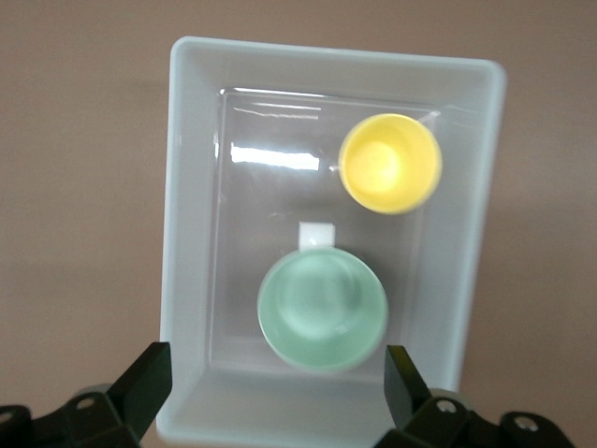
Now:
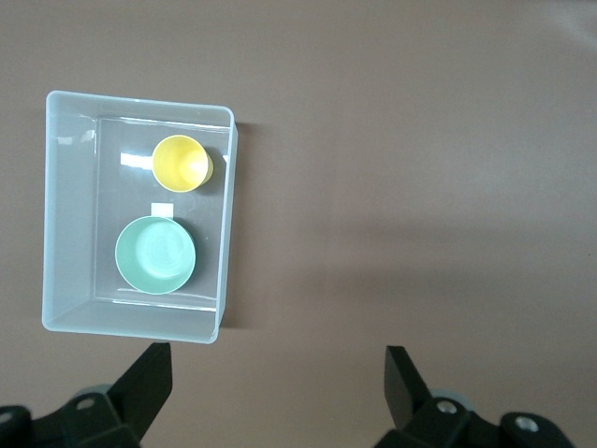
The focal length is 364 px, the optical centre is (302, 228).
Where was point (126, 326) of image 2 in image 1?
[285, 428]
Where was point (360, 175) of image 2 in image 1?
out of view
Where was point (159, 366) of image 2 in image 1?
on the gripper
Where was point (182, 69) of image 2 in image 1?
[357, 11]
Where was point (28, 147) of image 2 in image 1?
[117, 137]
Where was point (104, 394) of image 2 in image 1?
on the gripper
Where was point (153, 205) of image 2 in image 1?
[303, 225]
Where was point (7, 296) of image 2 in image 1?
[87, 357]
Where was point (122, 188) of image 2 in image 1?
[256, 199]
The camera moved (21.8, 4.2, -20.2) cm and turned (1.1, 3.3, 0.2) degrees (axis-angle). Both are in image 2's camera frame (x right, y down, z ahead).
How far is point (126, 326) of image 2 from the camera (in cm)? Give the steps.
Match in image 1: (285, 428)
Lens distortion: small
Without the rotation = (285, 428) rotated by (-1.1, -3.3, -0.2) degrees = (264, 438)
Disparity in x = 264 − 126 = 138 px
Pixels from centre = 264 − 302 = -38 px
Depth = (focal length × move right − pixels from centre × move ahead) ÷ disparity = (364 × 21.8 − (-38) × (-20.2)) ÷ 138 = (7935.2 − 767.6) ÷ 138 = 7167.6 ÷ 138 = 51.9 cm
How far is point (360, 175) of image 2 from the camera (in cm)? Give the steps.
Match in image 1: out of view, so can't triangulate
Estimated depth ≈ 58.1 cm
